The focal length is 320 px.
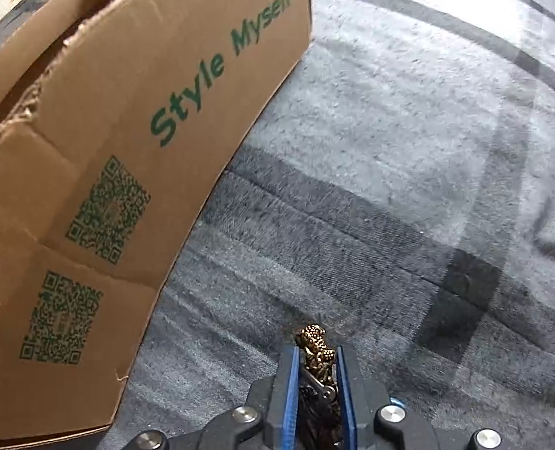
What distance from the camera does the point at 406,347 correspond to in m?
0.125

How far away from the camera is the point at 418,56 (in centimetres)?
22.2

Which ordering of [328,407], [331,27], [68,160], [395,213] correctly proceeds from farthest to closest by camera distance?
1. [331,27]
2. [395,213]
3. [328,407]
4. [68,160]

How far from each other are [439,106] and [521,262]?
12.2cm

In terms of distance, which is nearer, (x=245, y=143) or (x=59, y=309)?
(x=59, y=309)

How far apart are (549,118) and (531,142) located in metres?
0.057

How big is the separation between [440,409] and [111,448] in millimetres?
161

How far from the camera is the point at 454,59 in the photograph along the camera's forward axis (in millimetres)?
221

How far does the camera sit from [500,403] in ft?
0.333

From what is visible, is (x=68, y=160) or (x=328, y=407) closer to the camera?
(x=68, y=160)

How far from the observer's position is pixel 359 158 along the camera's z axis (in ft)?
0.569

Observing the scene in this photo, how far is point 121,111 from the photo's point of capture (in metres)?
0.093

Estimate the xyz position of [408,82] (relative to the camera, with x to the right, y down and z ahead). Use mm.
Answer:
(93, -111, 204)

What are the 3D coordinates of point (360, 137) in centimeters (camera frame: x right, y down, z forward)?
(4.8, -5.4, 18.1)

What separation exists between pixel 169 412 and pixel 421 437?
113mm

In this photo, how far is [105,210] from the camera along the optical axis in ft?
0.332

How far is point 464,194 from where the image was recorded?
15.7 centimetres

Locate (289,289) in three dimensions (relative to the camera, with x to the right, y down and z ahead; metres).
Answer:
(0.005, 0.030, 0.143)

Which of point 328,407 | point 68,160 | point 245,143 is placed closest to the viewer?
point 68,160

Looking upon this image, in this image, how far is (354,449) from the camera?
59 millimetres

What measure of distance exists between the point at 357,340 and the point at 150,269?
0.327ft

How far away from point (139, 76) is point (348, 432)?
0.127 metres

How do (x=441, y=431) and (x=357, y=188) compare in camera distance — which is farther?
(x=357, y=188)
